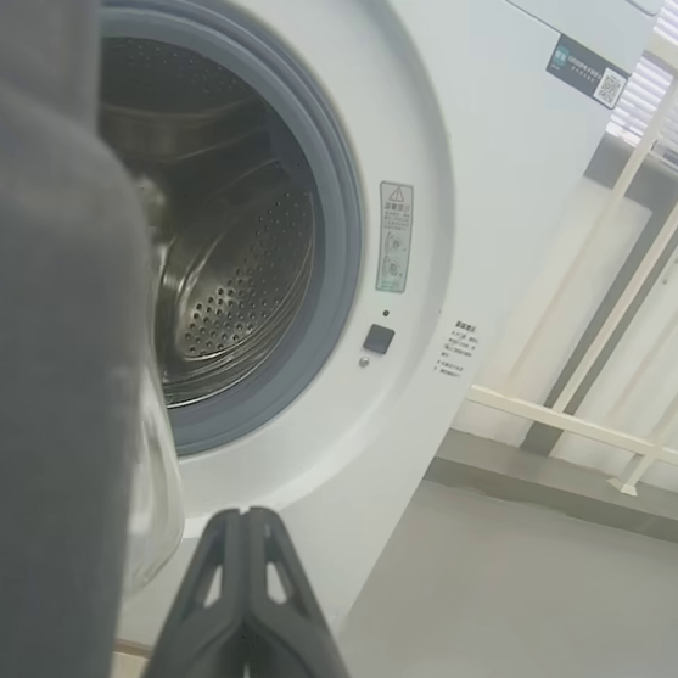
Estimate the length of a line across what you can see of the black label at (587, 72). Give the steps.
True span ≈ 5.1 cm
Edge pixels: (553, 52), (621, 93)
Span in pixels = √((621 - 553)² + (93 - 52)²) = 79 px
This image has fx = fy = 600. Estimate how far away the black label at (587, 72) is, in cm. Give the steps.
Distance = focal length · true span / span in pixels = 600 · 5.1 / 79 = 38.7 cm
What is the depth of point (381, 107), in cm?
39.1
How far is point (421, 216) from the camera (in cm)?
42.6
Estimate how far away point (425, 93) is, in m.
0.385
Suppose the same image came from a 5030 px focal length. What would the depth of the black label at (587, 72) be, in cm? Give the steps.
Distance = focal length · true span / span in pixels = 5030 · 5.1 / 79 = 324.7 cm
